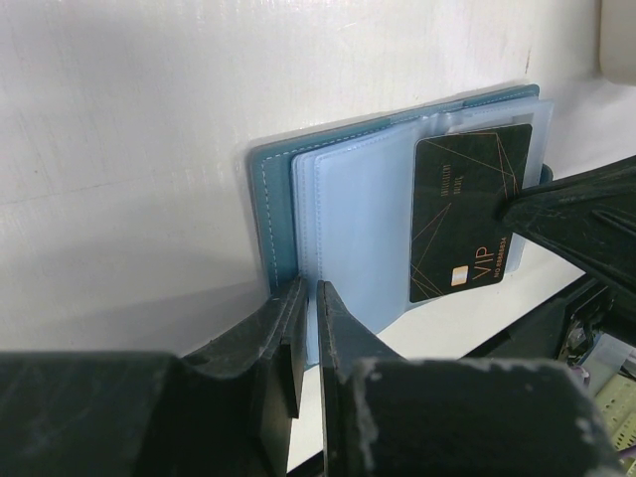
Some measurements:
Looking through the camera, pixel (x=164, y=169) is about 11 cm away.
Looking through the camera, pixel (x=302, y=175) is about 13 cm away.
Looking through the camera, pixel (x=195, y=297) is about 13 cm away.
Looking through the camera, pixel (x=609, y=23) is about 21 cm away.
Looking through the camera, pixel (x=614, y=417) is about 60 cm away.
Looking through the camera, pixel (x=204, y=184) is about 12 cm away.
